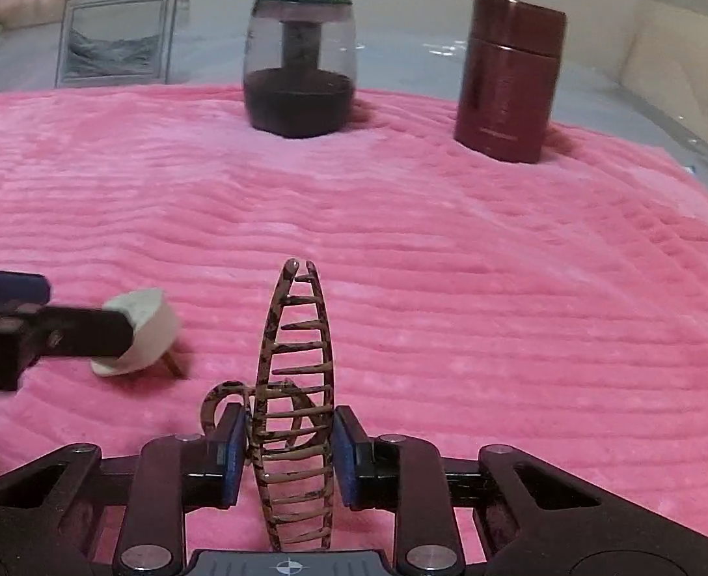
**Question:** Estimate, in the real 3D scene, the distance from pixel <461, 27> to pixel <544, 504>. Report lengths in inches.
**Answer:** approx 51.0 in

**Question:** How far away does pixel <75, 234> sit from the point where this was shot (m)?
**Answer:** Pixel <75, 234> sits about 0.309 m away.

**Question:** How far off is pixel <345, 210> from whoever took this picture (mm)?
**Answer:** Approximately 368 mm.

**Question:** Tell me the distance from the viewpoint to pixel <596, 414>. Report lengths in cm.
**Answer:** It's 24.1 cm away.

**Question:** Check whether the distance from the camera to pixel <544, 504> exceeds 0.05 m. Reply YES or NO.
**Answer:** YES.

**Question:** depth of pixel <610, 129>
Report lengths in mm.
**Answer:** 740 mm, roughly.

